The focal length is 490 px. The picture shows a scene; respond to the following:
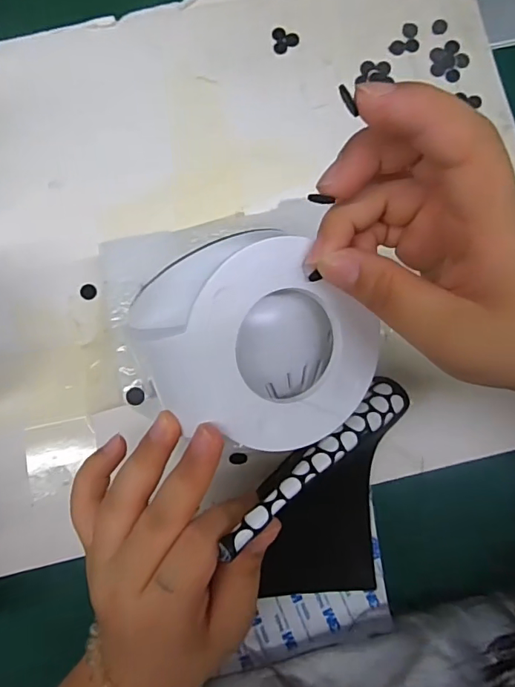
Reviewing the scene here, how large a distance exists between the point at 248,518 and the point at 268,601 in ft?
0.44

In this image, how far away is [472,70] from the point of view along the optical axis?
335 millimetres

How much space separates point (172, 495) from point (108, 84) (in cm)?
28.9

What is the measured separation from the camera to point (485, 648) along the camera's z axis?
9.32 inches

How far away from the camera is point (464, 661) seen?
23.3 centimetres

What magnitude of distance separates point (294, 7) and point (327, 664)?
0.41m

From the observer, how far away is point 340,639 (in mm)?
276

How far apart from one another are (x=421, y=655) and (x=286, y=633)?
8.0 cm

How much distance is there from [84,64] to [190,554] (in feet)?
1.06

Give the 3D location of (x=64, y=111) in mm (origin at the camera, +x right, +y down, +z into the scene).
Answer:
(-133, -160, 336)

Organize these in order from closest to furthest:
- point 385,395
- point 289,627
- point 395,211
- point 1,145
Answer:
point 395,211 → point 385,395 → point 289,627 → point 1,145

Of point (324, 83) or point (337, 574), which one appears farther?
point (324, 83)

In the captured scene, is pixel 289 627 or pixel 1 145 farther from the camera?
pixel 1 145

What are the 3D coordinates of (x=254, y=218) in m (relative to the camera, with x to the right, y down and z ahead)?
(-0.002, -0.074, 0.287)

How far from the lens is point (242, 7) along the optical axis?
1.097 ft

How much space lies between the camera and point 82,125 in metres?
0.34

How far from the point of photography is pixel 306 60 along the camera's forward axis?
13.31 inches

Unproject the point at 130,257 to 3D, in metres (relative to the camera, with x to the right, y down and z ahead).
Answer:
(-0.074, -0.050, 0.282)

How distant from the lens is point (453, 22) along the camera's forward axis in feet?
1.10

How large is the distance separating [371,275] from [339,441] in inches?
3.33

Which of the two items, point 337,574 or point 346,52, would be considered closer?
point 337,574

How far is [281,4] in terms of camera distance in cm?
33.5

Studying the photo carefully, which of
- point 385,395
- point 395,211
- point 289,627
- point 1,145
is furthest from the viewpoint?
point 1,145
